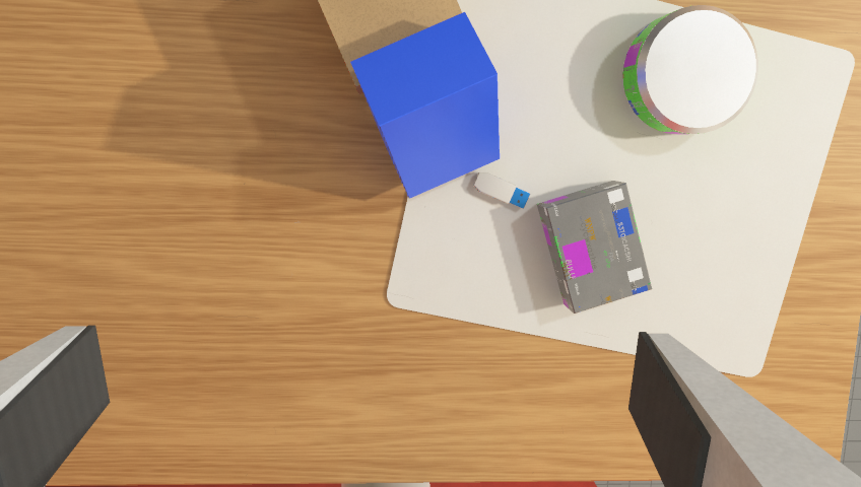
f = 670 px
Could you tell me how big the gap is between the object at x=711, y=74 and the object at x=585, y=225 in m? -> approx. 0.046 m
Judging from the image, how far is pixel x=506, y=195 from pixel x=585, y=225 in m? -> approx. 0.059 m
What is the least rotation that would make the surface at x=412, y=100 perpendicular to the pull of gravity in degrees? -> approx. 28 degrees
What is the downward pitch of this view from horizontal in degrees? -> approx. 80 degrees
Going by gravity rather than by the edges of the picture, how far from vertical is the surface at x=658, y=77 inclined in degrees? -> approx. 90 degrees
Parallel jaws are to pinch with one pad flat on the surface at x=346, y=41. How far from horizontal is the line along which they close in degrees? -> approx. 90 degrees
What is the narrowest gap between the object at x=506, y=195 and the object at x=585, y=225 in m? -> approx. 0.009 m
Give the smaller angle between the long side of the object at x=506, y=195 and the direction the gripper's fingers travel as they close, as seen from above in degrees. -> approx. 23 degrees
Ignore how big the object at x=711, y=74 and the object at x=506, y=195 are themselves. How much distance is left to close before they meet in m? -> approx. 0.094 m
